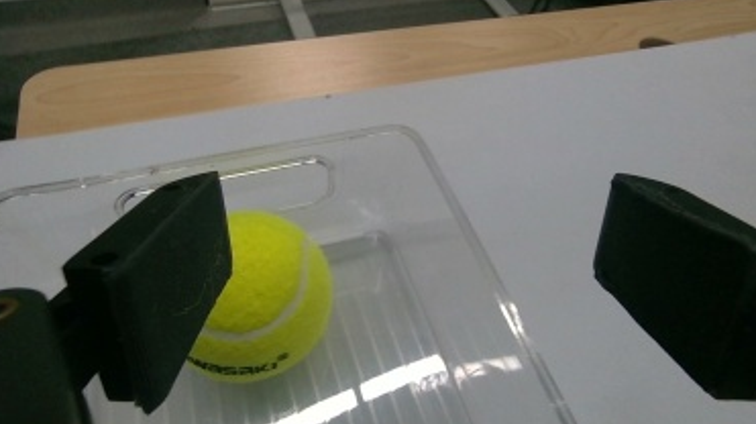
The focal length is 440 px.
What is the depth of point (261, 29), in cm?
147.0
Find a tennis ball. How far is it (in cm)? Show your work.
Position in the image: (265, 323)
Edges: (246, 381), (291, 222)
Apparent size = sqrt((291 - 246)**2 + (381 - 222)**2) = 165 px
Actual size ~ 6.0 cm
Depth = focal length * actual size / apparent size = 440 * 6.0 / 165 = 16.0 cm
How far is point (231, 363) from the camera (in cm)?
15.2
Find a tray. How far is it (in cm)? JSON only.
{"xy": [418, 398], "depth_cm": 19.7}
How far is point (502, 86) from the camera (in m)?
0.337
